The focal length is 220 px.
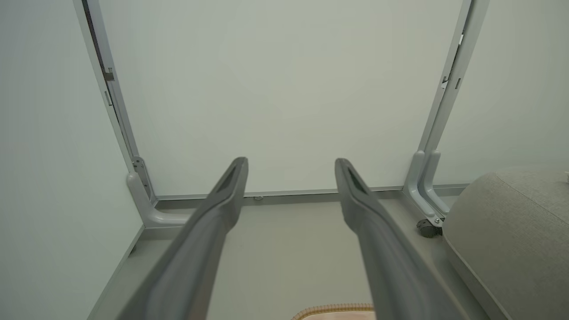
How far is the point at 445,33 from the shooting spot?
1.999 feet

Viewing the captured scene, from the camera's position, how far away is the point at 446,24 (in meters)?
0.599

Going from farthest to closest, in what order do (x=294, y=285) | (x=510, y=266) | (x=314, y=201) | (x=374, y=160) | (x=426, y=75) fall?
(x=314, y=201), (x=374, y=160), (x=426, y=75), (x=294, y=285), (x=510, y=266)

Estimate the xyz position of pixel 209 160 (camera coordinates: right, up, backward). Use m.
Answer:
(-0.245, -0.021, -0.709)

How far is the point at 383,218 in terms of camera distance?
0.246ft

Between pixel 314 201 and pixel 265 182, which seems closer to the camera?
pixel 265 182

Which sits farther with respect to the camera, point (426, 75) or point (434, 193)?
point (434, 193)

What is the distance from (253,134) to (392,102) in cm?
45.2

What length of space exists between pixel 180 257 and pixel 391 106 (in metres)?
0.759

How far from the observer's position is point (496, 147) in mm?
816

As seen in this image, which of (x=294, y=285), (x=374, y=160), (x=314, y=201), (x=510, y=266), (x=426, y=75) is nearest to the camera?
(x=510, y=266)

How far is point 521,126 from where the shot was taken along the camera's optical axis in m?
0.782

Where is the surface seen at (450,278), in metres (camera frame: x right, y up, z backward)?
(0.473, -0.352, -0.600)

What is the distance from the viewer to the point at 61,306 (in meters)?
0.351

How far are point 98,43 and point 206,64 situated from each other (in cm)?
26.3

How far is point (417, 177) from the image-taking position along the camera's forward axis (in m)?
0.819

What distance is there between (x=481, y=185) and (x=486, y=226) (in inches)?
3.90

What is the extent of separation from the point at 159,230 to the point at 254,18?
27.90 inches

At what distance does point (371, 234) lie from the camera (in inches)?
2.81

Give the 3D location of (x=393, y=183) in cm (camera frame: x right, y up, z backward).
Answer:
(42.3, -11.4, -84.6)

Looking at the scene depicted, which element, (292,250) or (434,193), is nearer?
(292,250)

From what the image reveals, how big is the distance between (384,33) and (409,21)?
75 mm

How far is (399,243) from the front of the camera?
0.066m
